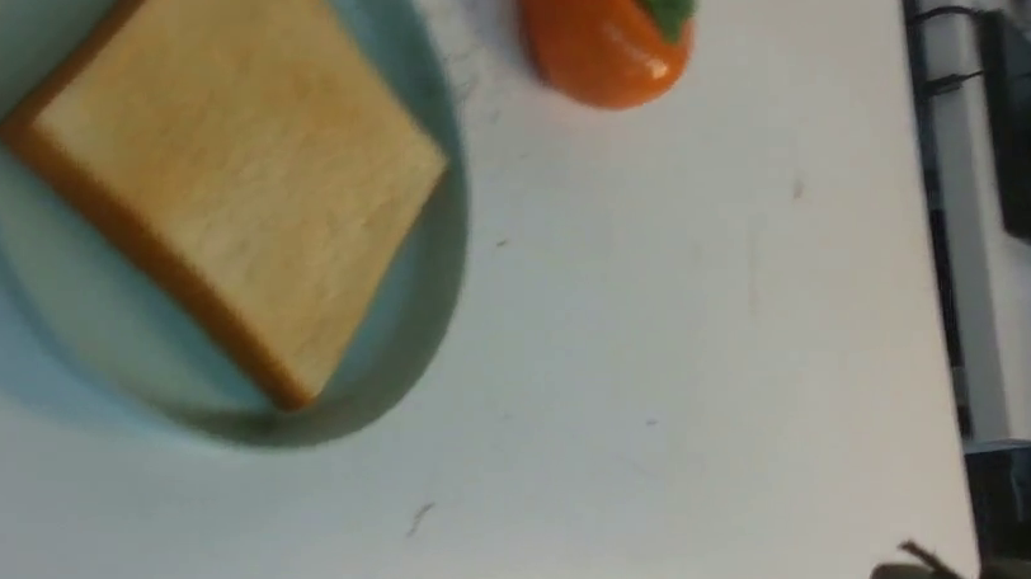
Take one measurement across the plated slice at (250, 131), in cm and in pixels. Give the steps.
Actual span ≈ 11.6 cm
Opposite edges: (117, 4), (388, 263)
Span in the image = √((388 − 117)² + (263 − 4)²) = 375 px
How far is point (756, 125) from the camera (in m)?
0.71
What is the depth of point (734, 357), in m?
0.64
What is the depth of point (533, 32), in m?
0.49
